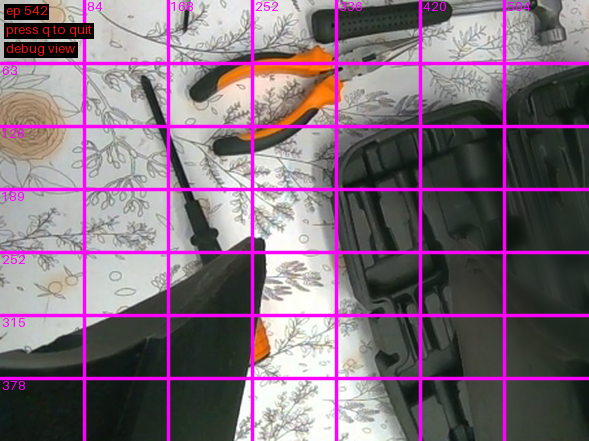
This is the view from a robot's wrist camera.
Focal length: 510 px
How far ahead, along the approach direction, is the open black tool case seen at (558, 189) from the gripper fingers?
The open black tool case seen at (558, 189): 16.7 centimeters.
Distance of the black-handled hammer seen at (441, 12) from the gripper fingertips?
The black-handled hammer seen at (441, 12) is 26.9 centimeters away.
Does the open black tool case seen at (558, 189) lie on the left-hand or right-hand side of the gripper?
Right, as far as I can tell.
